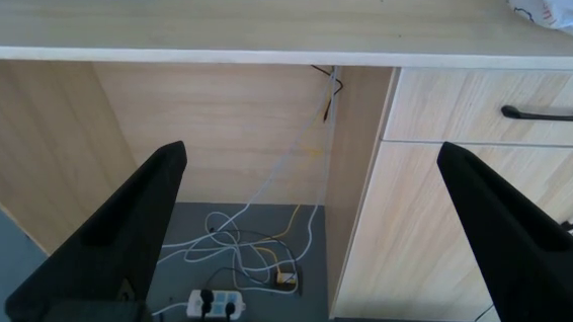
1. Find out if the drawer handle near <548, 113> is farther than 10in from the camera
yes
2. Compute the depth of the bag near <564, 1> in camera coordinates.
16.4in
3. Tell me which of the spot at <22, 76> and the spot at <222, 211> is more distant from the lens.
the spot at <222, 211>
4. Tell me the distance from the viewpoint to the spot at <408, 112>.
18.8in
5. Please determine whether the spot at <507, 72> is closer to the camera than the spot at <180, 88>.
yes
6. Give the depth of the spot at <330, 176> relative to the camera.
44.8in
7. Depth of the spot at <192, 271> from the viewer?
47.1in
